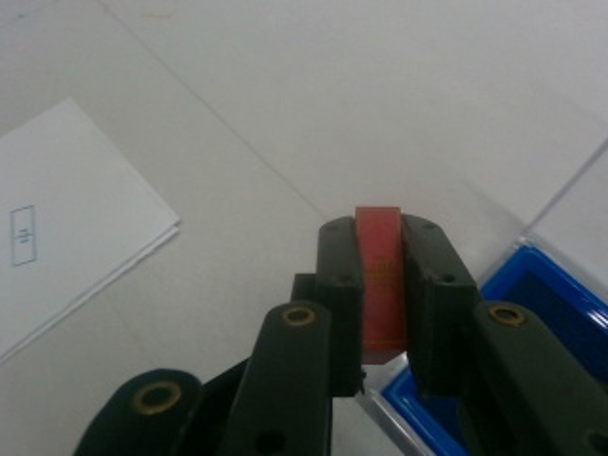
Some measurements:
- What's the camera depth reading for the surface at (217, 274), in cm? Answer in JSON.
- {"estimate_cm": 17.9}
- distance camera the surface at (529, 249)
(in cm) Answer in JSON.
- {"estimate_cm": 15.2}
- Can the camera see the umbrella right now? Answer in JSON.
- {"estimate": false}
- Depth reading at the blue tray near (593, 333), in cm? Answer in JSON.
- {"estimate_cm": 13.9}
